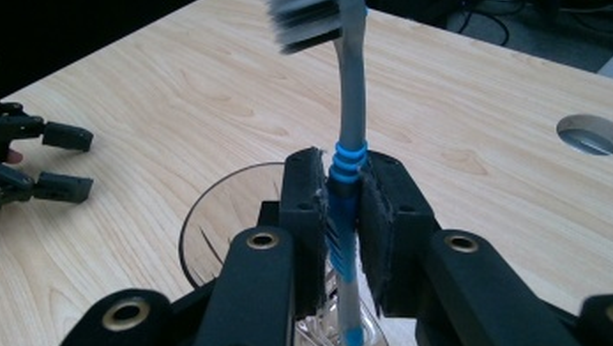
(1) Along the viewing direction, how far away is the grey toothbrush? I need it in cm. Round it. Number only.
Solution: 9
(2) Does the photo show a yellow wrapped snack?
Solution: no
